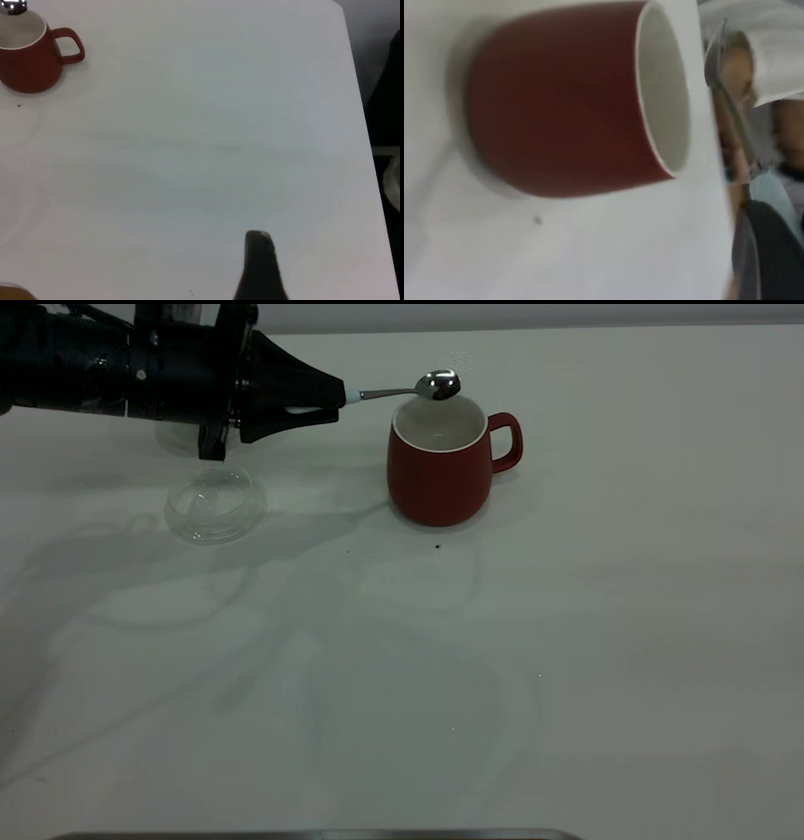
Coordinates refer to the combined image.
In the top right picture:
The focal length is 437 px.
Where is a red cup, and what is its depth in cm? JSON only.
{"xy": [575, 99], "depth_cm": 17.1}
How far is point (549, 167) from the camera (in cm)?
18.7
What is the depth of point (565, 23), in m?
0.18
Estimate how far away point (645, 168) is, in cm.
17.9
